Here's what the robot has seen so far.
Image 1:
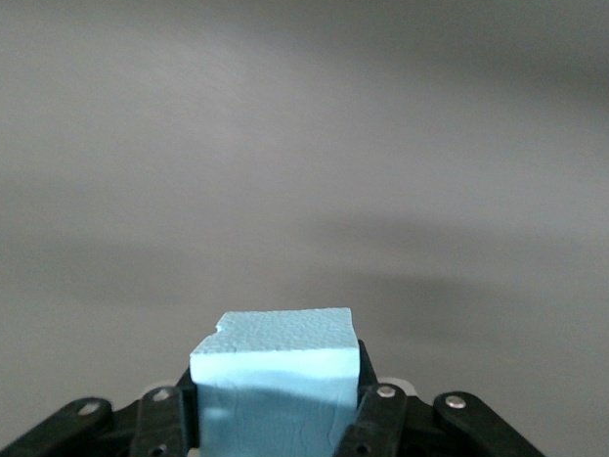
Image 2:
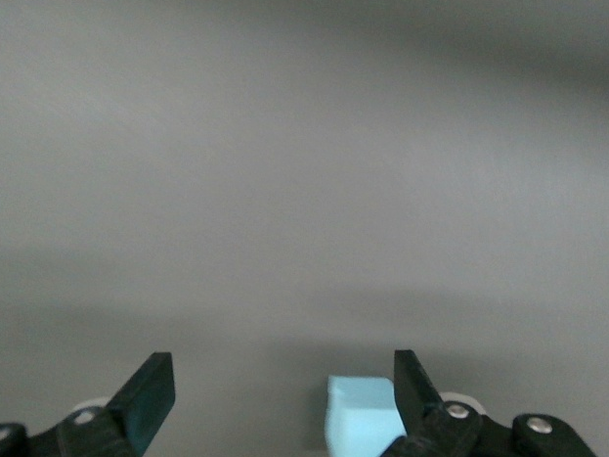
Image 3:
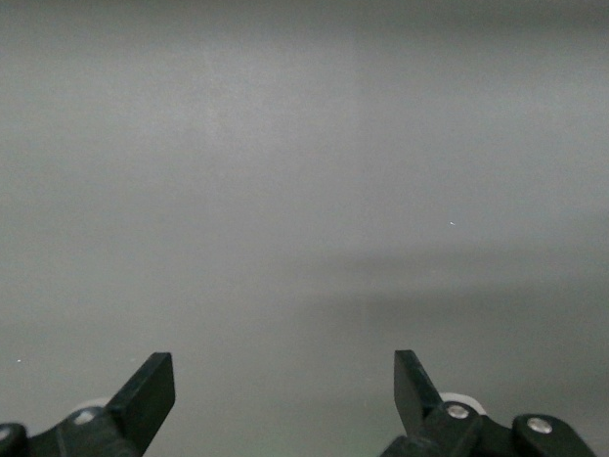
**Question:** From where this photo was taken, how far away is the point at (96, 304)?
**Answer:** Around 603 millimeters

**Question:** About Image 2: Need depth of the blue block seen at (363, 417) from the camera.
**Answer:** Around 313 millimeters

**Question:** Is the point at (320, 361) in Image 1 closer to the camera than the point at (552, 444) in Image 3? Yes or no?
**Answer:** No

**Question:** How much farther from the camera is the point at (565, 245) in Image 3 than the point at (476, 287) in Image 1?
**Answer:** 148 millimeters

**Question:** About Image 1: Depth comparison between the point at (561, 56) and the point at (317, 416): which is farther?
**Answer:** The point at (561, 56)

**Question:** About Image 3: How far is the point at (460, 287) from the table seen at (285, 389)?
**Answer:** Around 327 millimeters

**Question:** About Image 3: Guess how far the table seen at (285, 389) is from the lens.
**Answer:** Around 622 millimeters

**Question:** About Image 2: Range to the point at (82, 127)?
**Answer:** Around 340 millimeters

